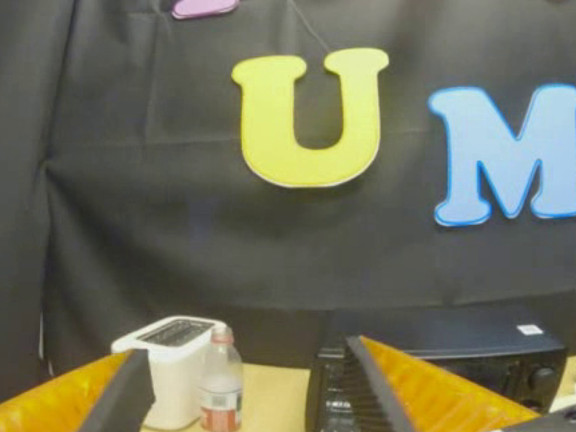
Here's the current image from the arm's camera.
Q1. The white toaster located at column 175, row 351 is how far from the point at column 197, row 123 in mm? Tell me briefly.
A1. About 582mm.

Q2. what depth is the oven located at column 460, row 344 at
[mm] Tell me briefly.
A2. The camera is 531mm from the oven located at column 460, row 344.

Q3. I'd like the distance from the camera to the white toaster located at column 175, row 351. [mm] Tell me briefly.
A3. It's roughly 606mm from the lens.

